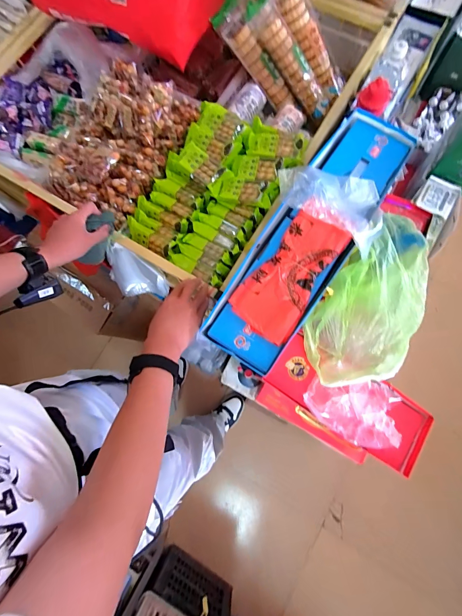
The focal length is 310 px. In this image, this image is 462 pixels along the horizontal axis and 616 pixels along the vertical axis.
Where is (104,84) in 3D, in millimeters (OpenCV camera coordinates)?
(-300, -535, 707)

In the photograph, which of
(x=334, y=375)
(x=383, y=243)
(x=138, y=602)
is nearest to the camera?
(x=383, y=243)

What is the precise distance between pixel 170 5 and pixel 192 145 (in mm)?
289

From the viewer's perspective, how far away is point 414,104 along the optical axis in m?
1.444

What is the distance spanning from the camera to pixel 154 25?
0.644 metres

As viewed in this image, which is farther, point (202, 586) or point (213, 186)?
point (202, 586)

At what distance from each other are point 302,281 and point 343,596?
1685mm

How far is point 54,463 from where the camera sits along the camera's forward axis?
1.210ft

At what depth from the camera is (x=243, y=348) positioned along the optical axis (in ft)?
1.742

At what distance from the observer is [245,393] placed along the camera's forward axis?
1.326 metres

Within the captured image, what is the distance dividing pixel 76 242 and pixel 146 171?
246mm

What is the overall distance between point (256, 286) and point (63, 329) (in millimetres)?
796

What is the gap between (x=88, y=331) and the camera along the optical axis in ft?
3.454

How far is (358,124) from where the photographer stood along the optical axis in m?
0.593

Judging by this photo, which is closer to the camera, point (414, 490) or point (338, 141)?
point (338, 141)

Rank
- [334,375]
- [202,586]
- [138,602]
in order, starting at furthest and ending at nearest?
[202,586], [138,602], [334,375]

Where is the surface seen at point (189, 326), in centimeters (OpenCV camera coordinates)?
(-6.9, 3.0, 52.5)

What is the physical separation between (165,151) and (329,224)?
43.6cm

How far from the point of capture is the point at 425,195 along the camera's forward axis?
109.8 cm

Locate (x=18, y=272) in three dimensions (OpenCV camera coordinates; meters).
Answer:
(-0.329, -0.057, 0.483)

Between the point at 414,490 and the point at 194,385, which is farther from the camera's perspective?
the point at 414,490

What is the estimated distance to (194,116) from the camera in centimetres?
73.7

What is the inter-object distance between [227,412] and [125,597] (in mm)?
664
